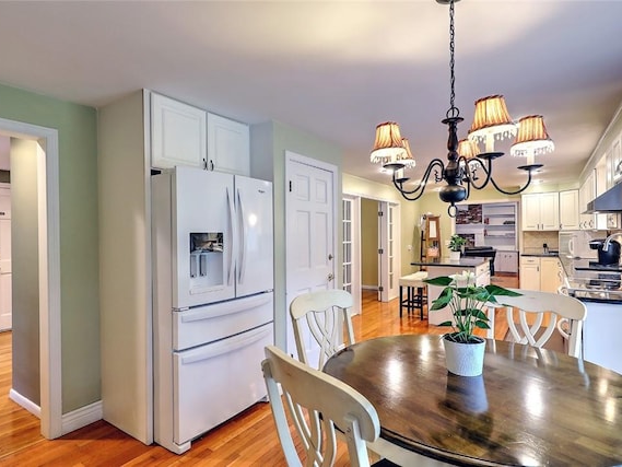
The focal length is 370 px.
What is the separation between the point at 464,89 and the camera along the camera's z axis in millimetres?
2438

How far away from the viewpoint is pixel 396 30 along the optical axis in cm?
171

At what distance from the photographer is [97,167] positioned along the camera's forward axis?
2677 millimetres

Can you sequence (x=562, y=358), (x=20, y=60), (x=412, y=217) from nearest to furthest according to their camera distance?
(x=562, y=358) < (x=20, y=60) < (x=412, y=217)

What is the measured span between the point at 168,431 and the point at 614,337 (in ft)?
9.23

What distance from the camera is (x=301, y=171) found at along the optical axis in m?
3.42

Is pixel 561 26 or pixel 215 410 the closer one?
pixel 561 26

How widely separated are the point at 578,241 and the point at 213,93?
21.9 ft

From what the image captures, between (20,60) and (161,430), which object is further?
(161,430)

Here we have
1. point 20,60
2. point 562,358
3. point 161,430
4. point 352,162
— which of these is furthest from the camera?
point 352,162

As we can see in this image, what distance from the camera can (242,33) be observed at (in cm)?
170

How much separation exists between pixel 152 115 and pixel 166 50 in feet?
2.06

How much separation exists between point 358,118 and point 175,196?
1623 millimetres

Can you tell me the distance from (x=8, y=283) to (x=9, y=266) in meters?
0.24

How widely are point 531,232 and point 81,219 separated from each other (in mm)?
8318

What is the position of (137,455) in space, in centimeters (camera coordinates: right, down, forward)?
(-107, 136, 224)

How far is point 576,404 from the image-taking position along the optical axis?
118 centimetres

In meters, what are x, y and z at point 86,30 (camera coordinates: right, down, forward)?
(-1.01, -0.92, 1.64)

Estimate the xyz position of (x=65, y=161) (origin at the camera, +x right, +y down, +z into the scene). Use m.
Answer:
(-1.71, -0.50, 2.50)

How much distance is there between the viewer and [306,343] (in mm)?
3458

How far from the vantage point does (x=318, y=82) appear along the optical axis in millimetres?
2294

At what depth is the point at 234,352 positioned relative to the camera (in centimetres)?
263
